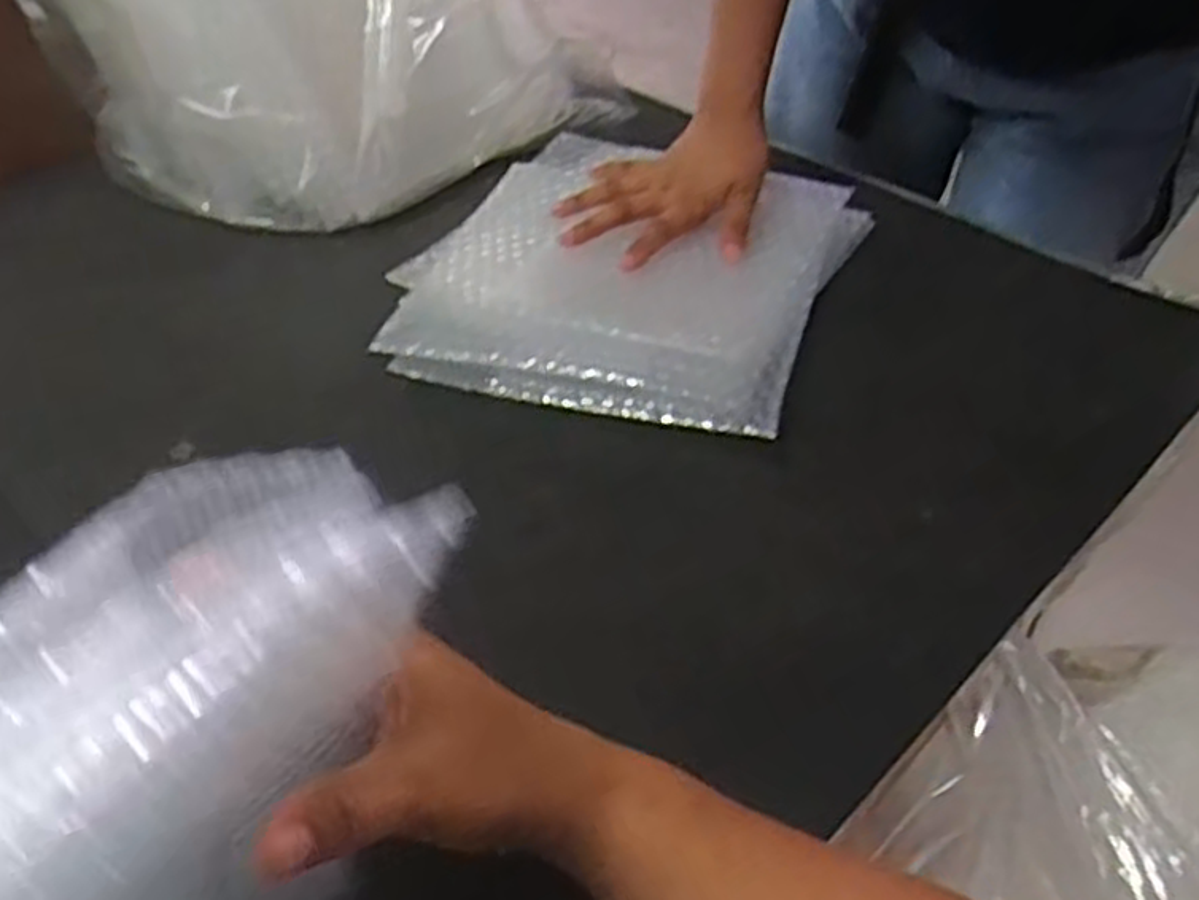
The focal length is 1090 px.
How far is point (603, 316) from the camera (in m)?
0.709
